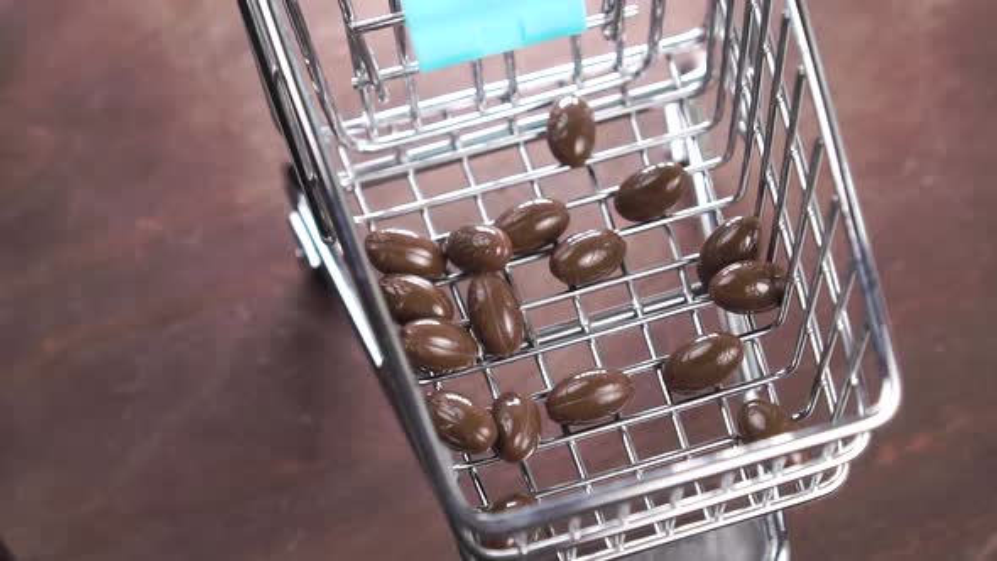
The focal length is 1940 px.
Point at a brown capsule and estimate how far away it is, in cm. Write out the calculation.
Pixel: (588, 396)
Opposite edges: (548, 409), (632, 384)
Apparent size = sqrt((632 - 548)^2 + (409 - 384)^2) = 88 px
Physical size: about 1.3 cm
Depth = focal length * physical size / apparent size = 1940 * 1.3 / 88 = 28.7 cm
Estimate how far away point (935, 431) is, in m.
0.36
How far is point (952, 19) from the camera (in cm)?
38.9
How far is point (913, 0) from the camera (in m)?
0.39
